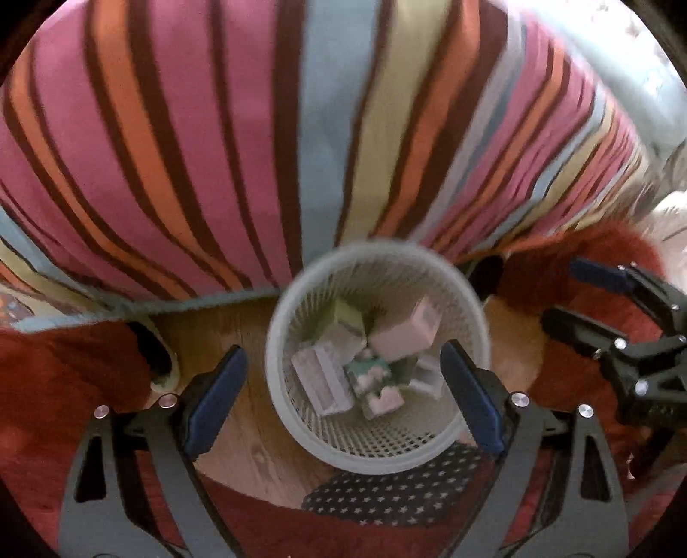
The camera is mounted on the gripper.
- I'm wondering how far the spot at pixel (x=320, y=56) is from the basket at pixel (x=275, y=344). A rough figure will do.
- 22 cm
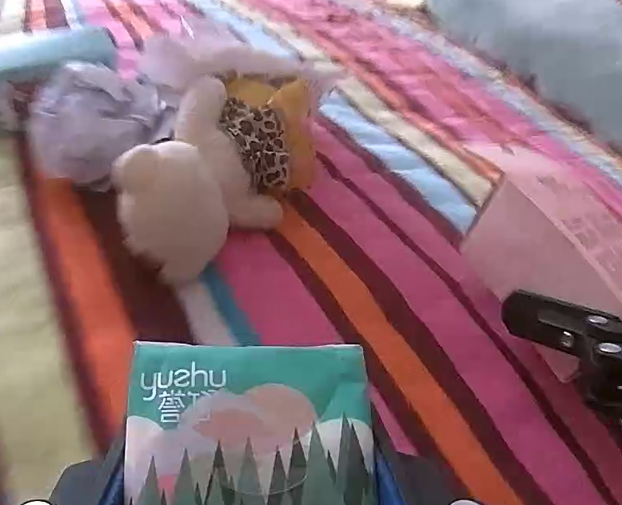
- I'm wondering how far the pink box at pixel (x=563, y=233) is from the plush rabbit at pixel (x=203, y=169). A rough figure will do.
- 14 cm
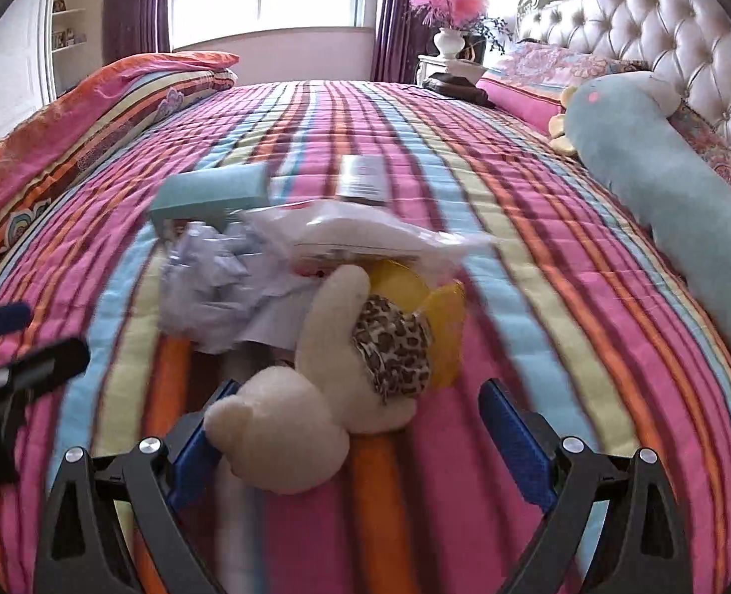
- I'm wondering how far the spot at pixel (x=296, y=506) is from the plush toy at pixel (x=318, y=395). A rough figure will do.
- 5 cm
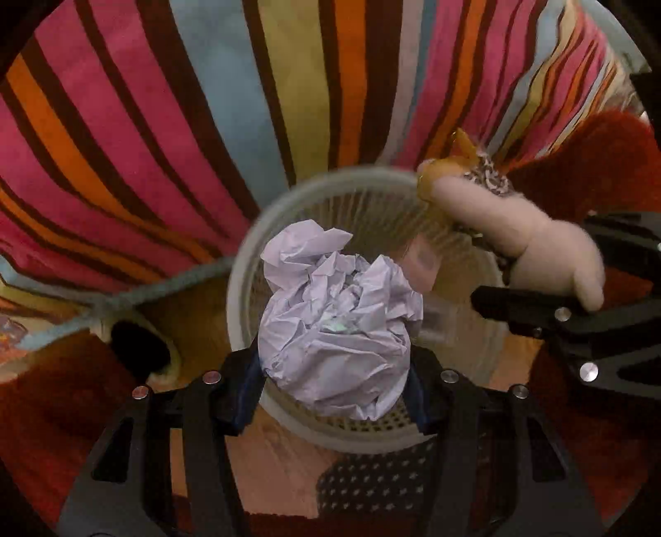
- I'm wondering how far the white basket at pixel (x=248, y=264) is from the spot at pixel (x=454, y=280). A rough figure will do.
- 22 cm
